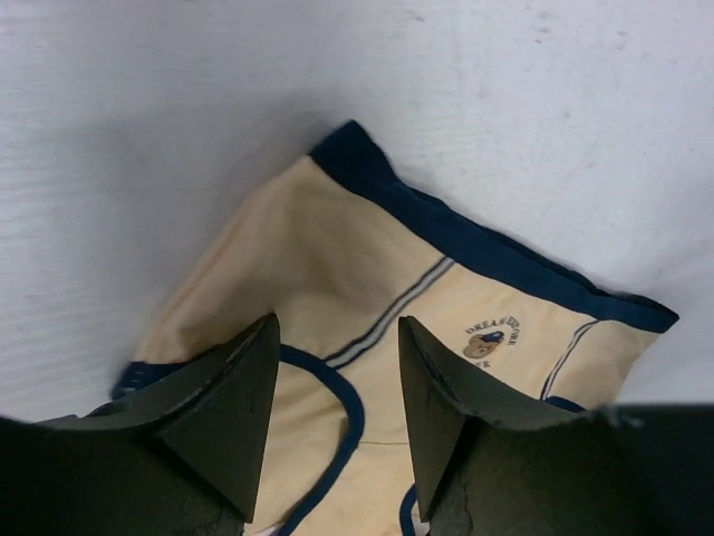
**From the wrist camera view, how far is the cloth at (338,248) from the fingertips?**
About 1.0 inches straight-line.

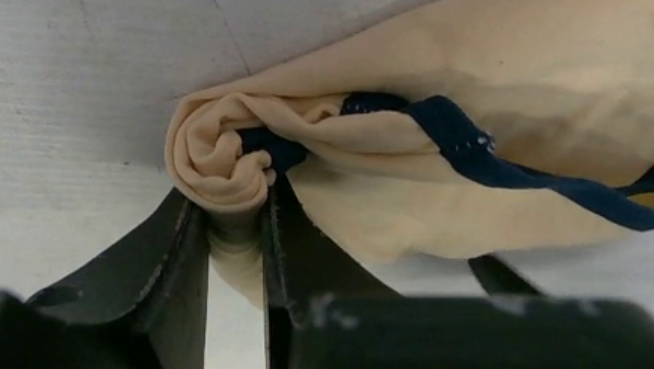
**From the wrist camera view, how far is the small tan soft-cloth underwear at (598,61) from the fingertips?**
About 3.4 inches straight-line.

